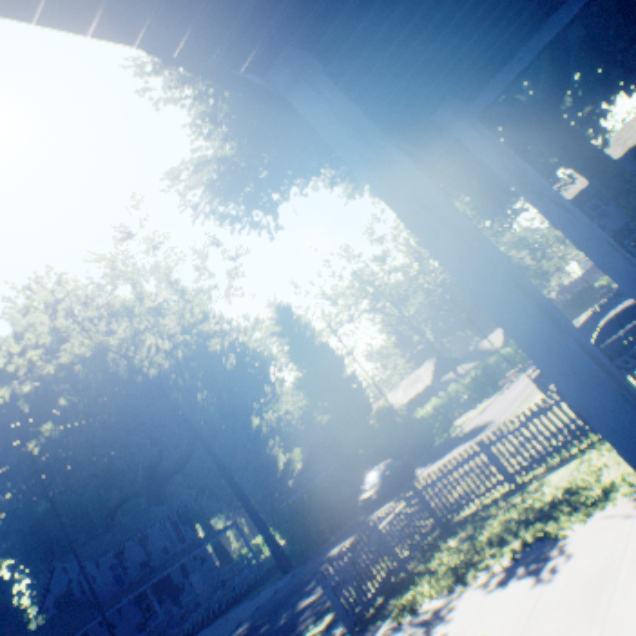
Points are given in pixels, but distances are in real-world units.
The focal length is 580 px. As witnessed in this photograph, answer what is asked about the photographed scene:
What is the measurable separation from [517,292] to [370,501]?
110 feet

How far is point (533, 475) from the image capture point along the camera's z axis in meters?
15.8

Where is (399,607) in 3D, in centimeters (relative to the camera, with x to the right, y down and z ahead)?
(139, 546, 1272)

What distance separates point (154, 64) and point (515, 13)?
26.2 m

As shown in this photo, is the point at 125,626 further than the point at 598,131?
Yes

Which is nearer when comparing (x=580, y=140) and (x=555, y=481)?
(x=555, y=481)

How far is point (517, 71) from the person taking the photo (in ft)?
17.4

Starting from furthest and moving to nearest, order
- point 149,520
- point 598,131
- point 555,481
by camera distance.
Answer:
1. point 149,520
2. point 598,131
3. point 555,481

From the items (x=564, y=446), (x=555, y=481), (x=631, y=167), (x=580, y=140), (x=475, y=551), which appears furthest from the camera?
(x=631, y=167)

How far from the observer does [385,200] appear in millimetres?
2931

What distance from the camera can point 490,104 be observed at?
5.51m

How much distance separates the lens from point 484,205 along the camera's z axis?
34065mm

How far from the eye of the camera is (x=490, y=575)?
36.4 ft

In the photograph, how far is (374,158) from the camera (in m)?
2.91

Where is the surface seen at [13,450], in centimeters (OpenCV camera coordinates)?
(-3439, 1465, 6323)

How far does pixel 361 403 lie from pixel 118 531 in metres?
24.3

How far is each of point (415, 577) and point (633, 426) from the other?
12.3 metres

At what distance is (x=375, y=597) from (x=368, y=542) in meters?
1.17

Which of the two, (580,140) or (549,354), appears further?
(580,140)

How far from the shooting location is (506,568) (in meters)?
10.9

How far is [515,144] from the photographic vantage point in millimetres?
33328

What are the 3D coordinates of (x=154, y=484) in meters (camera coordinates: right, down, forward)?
(-18.98, 18.41, 67.12)

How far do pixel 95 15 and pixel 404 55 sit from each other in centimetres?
250
